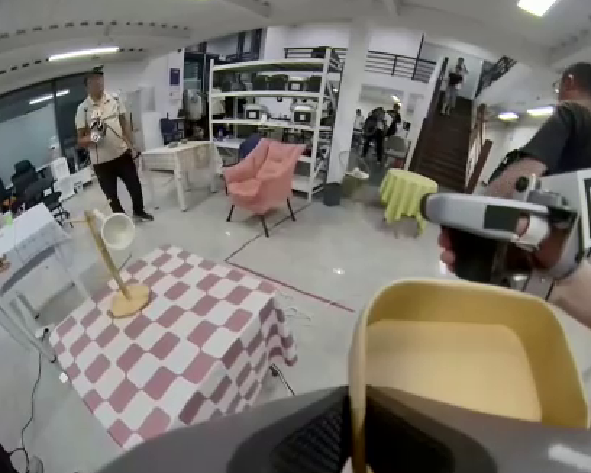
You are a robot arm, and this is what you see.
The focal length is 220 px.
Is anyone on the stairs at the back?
Yes, there's a person on the staircase.
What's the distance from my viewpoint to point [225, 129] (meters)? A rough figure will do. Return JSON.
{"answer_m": 3.9}
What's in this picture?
A large indoor workspace with a lamp on a checked tablecloth, a pink armchair, white shelving, several people, and a yellow container held up close to the camera.
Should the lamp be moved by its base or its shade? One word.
Base
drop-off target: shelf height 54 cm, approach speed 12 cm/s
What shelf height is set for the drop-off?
The shelf height is set to 54 cm.
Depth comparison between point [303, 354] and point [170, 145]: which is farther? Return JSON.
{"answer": "point [170, 145]"}
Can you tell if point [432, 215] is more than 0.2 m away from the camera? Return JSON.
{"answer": false}
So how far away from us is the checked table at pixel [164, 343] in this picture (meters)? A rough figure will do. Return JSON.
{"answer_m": 0.6}
